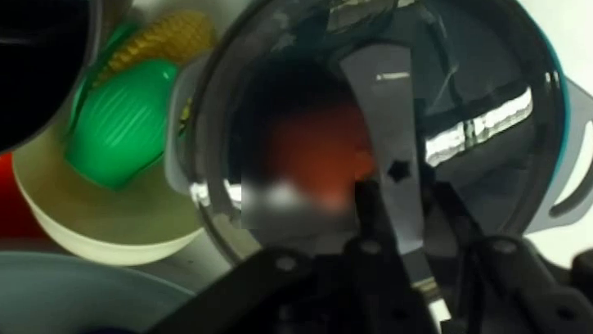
Q1. Depth-wise, the grey platter at [31, 274] or the lid at [473, 62]: which comes first?
A1. The lid is nearer the lens.

Q2. Is the bowl at [122, 250] or is the spot at pixel [332, 169] the farther one from the camera?
A2. It would be the bowl at [122, 250].

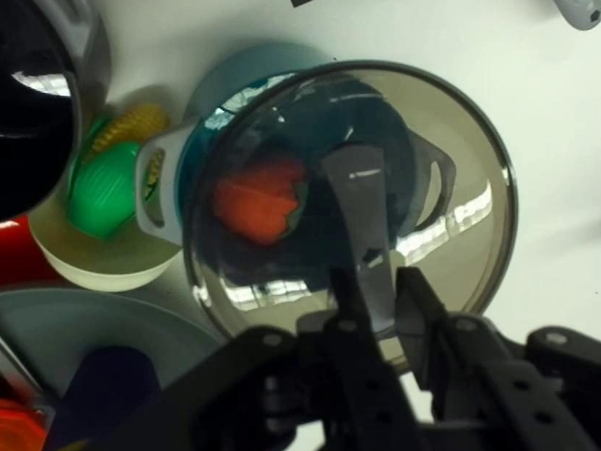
Q3. Depth-wise, the spot at pixel [161, 318] or the pot at [261, 58]: which comes first?
A3. The pot at [261, 58] is nearer the lens.

Q4. Is the spot at pixel [392, 31] or is the spot at pixel [580, 355] the farther one from the camera?
A4. It would be the spot at pixel [392, 31].

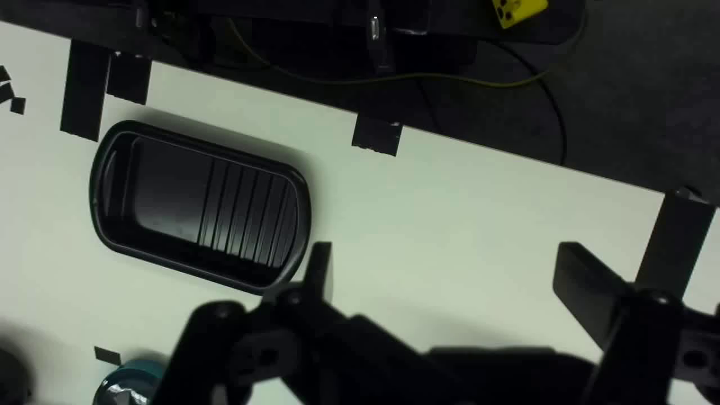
Q5. Depth-wise, the spot at pixel [588, 52] or the lidded pan at [143, 368]: which comes first?
A5. The lidded pan at [143, 368] is nearer the lens.

Q6. Is the spot at pixel [509, 118] or is the black rectangular tray at [197, 205] the farther one from the camera?
A6. It would be the spot at pixel [509, 118].

